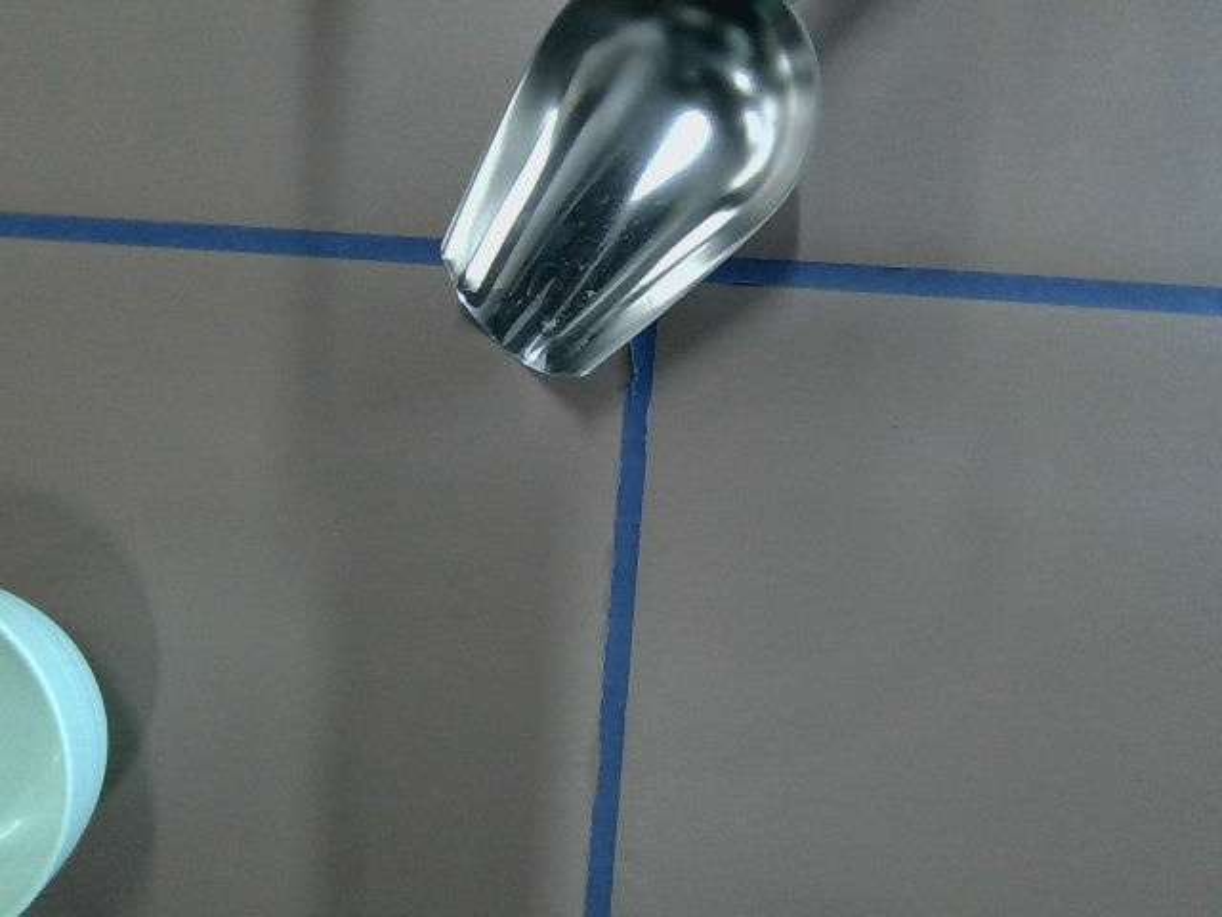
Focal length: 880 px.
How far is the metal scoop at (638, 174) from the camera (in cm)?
30.0
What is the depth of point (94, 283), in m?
0.347
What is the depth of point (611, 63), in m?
0.302
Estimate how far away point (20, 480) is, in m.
0.352
